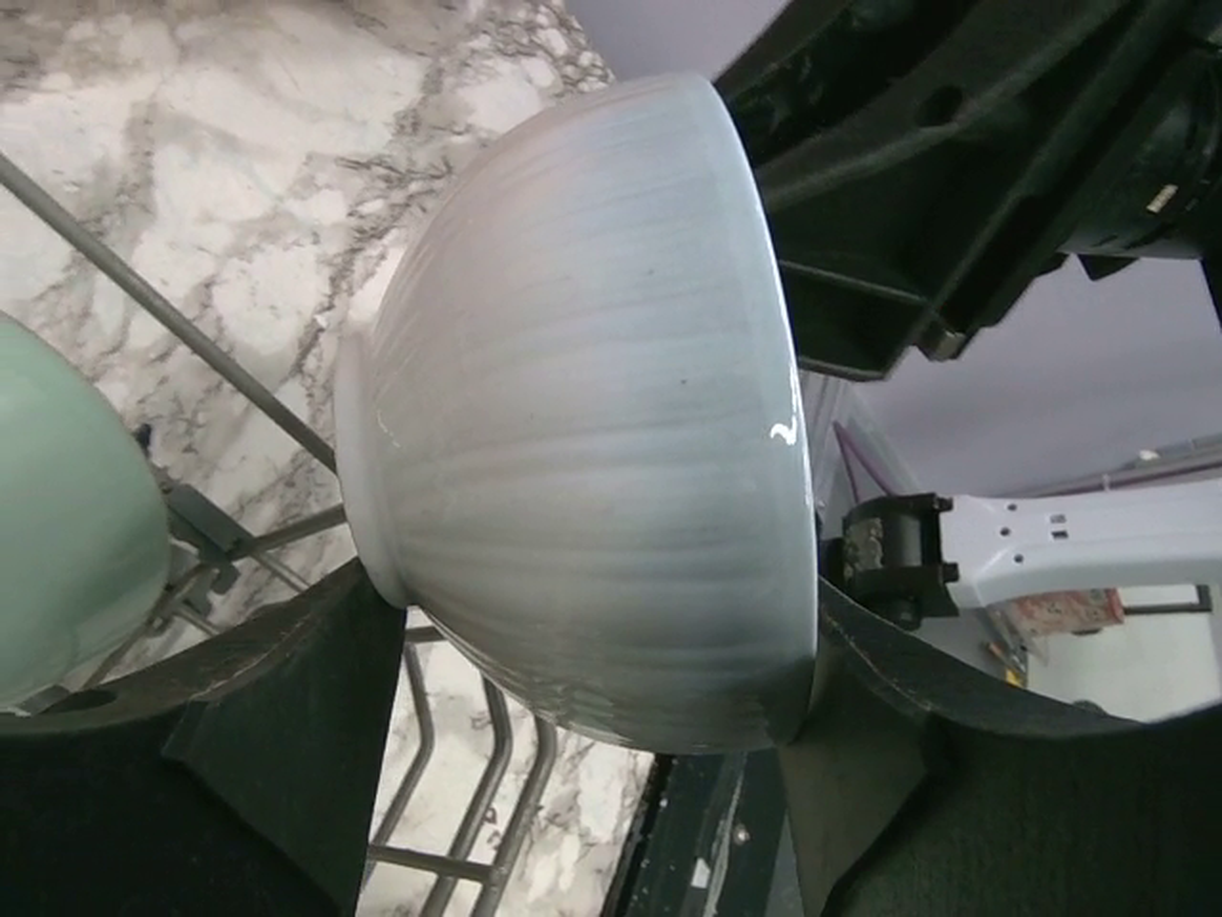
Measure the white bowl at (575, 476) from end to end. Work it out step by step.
Physical size ≈ 9.5 cm
Endpoints: (529, 122), (610, 739)
Size in the image = √((610 - 529)² + (739 - 122)²) = 622 px
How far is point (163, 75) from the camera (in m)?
0.337
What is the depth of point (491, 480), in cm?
10.0
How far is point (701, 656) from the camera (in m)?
0.096
